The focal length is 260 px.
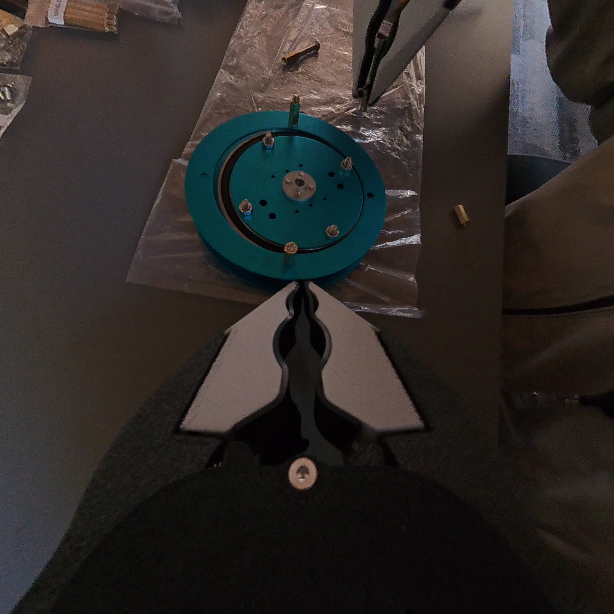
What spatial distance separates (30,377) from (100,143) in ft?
0.49

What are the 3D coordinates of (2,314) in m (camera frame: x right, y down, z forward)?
(-0.159, 0.004, 0.135)

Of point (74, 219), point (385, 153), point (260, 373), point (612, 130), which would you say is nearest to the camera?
point (260, 373)

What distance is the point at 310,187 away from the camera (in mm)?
154

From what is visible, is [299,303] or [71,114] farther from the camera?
[71,114]

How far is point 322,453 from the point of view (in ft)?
0.46

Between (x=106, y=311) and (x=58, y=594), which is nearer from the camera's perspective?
(x=58, y=594)

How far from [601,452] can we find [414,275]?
5.87 inches

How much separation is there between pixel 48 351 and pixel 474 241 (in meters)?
0.28

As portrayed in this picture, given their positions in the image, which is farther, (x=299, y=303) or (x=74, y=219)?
(x=74, y=219)

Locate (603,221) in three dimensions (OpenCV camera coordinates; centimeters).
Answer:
(21.3, -6.2, 18.5)

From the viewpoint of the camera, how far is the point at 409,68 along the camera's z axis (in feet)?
0.80

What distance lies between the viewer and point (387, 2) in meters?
0.17

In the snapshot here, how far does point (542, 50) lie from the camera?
69.03 inches

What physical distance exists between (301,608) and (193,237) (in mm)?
169

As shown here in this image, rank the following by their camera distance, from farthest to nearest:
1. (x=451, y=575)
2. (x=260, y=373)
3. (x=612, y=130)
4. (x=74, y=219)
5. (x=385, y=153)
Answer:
(x=612, y=130)
(x=385, y=153)
(x=74, y=219)
(x=260, y=373)
(x=451, y=575)

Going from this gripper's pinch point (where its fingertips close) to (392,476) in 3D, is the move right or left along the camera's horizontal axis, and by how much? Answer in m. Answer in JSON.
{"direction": "right", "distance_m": 0.017}

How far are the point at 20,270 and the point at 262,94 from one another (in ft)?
0.67

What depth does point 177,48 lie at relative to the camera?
0.21 metres

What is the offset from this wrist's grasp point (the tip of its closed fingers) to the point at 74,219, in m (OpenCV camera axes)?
(-0.139, -0.038, 0.002)

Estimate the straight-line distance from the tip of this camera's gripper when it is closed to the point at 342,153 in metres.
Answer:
0.09

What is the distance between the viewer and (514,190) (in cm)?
34.0

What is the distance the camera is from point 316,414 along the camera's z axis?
83 millimetres

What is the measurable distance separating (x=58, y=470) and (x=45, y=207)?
0.15 meters

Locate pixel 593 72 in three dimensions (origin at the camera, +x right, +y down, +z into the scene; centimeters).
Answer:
(25.2, -20.7, 22.7)

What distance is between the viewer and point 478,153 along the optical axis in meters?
0.23

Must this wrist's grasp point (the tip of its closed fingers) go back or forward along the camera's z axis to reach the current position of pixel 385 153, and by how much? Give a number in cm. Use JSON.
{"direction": "forward", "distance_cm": 5.5}
